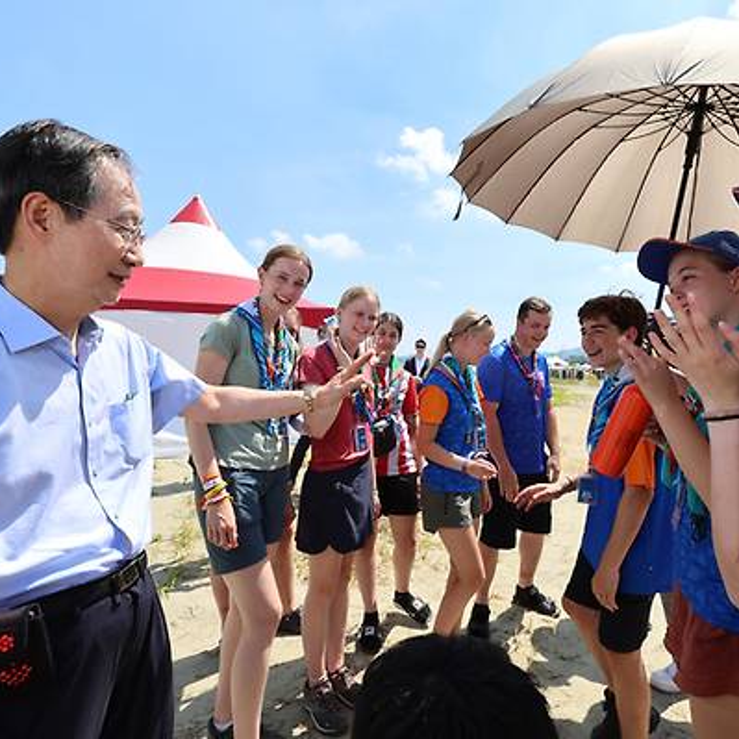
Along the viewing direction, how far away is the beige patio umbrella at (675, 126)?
152.2 cm

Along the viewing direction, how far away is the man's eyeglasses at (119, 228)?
86.4 cm

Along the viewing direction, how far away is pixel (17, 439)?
78.6 cm

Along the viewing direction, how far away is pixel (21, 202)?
81.3 cm

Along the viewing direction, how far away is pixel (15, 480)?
77.8 cm

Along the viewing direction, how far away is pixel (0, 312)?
80.5 cm

